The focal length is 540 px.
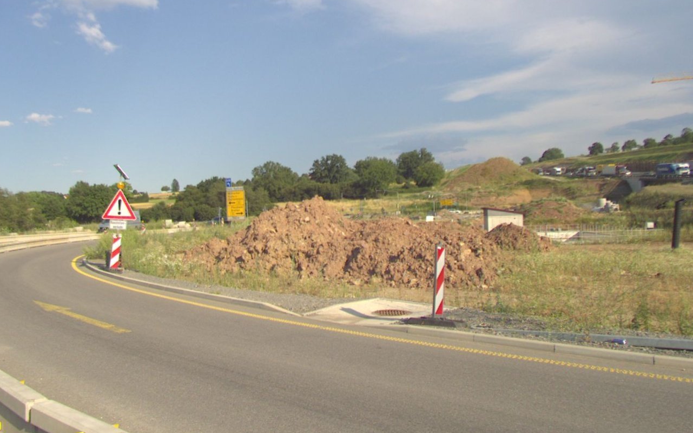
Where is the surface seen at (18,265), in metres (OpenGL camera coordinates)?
(-14.02, -2.05, -21.52)

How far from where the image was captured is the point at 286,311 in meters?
9.65

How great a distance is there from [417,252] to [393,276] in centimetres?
129

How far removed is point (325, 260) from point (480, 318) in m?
10.2

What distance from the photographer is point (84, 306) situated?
10373 mm

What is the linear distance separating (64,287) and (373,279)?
883 centimetres

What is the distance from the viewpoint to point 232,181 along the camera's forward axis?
54.4 m

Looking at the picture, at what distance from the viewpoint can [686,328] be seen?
8566mm

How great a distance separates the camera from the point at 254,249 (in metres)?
19.5

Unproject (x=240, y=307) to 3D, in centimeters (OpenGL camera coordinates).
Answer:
(-206, -174, -1033)

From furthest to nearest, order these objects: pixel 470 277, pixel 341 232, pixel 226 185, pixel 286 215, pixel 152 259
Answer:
pixel 226 185 > pixel 341 232 > pixel 286 215 > pixel 152 259 > pixel 470 277

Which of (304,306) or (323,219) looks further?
(323,219)

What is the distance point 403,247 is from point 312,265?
3.11 metres

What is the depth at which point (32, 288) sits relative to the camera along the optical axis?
13420 millimetres

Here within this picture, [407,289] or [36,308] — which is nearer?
[36,308]

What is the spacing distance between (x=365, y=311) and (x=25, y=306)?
700 cm

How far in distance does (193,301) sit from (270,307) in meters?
2.17

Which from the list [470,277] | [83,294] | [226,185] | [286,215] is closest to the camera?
[83,294]

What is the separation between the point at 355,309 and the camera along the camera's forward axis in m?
10.3

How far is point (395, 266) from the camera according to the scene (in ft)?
53.5

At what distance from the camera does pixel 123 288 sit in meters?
13.6

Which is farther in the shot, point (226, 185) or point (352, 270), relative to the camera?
point (226, 185)

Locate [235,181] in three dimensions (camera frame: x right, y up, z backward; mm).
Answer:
(-11368, 3466, -54330)
